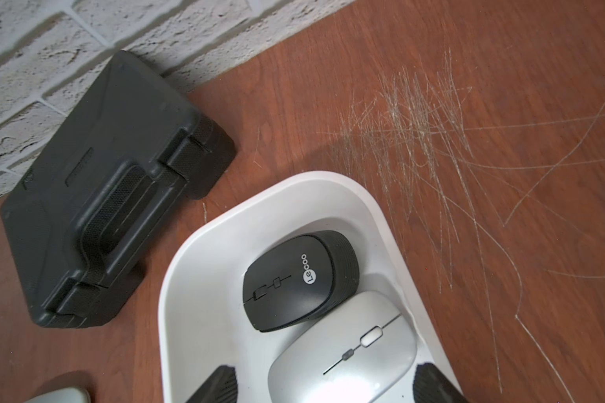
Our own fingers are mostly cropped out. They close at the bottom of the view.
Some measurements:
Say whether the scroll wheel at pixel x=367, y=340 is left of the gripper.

no

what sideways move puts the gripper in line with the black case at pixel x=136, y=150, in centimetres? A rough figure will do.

left by 17 centimetres

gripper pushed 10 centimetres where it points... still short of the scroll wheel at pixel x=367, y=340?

no

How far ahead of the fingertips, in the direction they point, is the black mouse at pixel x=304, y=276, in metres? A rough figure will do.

around 0.09 metres

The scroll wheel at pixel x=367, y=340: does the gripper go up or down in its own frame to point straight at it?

down

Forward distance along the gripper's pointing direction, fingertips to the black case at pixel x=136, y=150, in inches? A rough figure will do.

around 7 inches

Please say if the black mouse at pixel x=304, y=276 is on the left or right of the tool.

left

